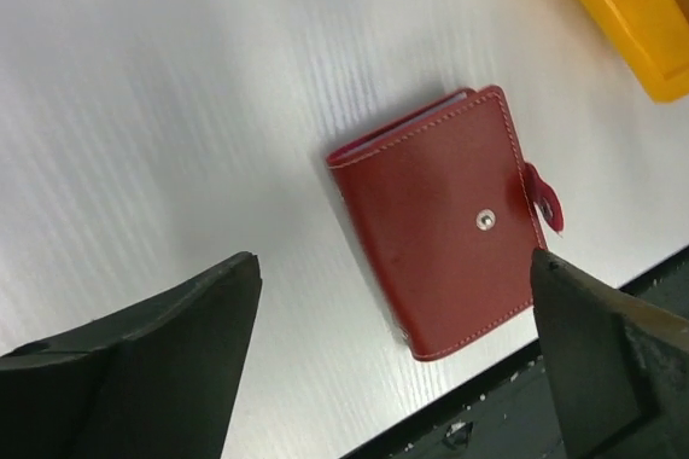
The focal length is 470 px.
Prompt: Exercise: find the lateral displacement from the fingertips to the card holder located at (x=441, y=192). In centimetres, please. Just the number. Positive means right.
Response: 2.0

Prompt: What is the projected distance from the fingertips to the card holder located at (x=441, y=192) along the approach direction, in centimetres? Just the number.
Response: 4.6

